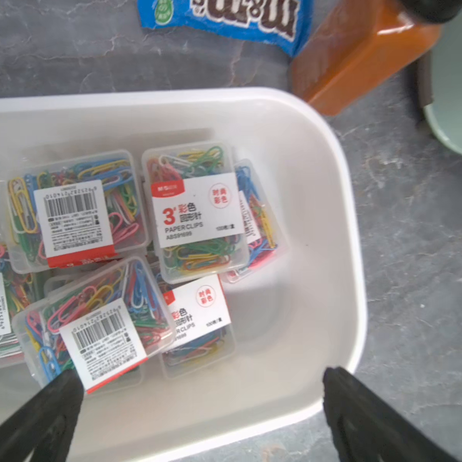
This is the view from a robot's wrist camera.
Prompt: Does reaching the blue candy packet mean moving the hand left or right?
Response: Right.

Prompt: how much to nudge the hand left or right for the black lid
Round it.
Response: 11 cm to the right.

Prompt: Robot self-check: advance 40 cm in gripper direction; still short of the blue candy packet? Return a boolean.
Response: False

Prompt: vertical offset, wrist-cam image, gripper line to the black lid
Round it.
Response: 12 cm up.

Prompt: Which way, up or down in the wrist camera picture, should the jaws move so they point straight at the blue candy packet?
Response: Up.

